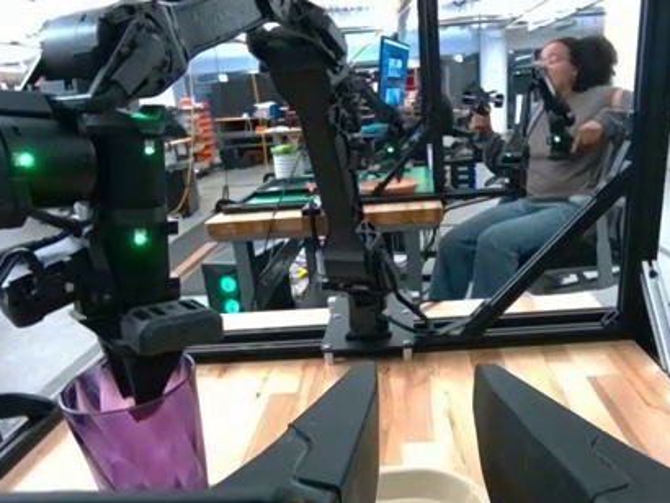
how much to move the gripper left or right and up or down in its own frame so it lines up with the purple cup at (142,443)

Left: 174 mm, down: 153 mm.

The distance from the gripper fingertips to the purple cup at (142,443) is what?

304 mm.

